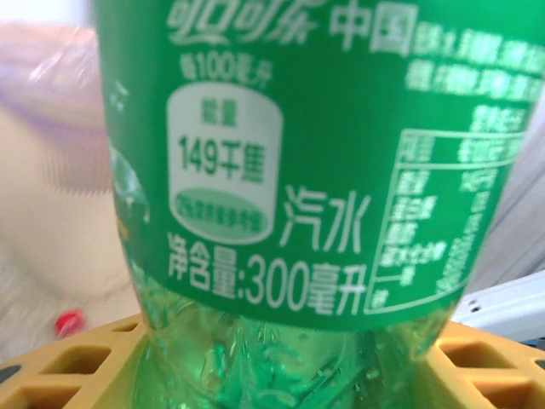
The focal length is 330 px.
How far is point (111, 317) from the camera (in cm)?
45.9
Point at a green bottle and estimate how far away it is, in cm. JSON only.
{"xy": [312, 152], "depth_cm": 4.8}
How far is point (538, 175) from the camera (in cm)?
57.2
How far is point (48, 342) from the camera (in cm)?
40.7
